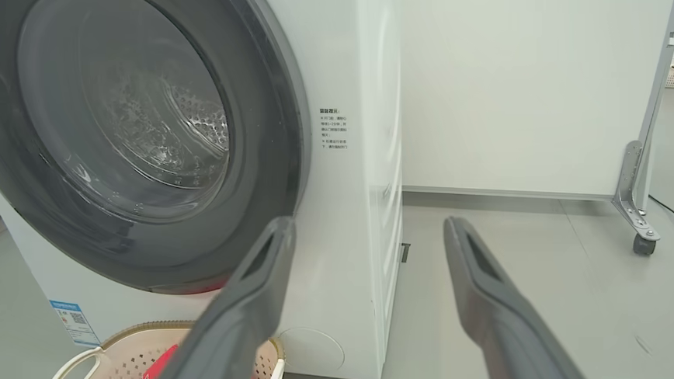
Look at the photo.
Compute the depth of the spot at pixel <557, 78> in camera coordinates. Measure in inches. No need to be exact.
35 in
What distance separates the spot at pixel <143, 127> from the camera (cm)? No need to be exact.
51 cm
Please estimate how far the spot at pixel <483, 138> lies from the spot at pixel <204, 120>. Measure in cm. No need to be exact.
76 cm
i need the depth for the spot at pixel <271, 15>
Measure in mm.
379 mm
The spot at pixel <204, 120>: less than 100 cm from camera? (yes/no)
yes
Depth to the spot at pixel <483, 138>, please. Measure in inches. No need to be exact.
40 in
